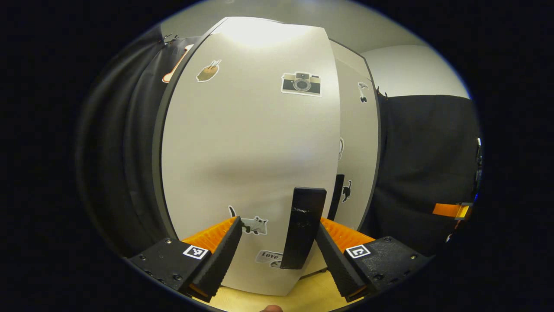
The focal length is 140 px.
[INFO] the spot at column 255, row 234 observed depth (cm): 15
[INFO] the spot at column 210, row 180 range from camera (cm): 15
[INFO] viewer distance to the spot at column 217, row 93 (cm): 15
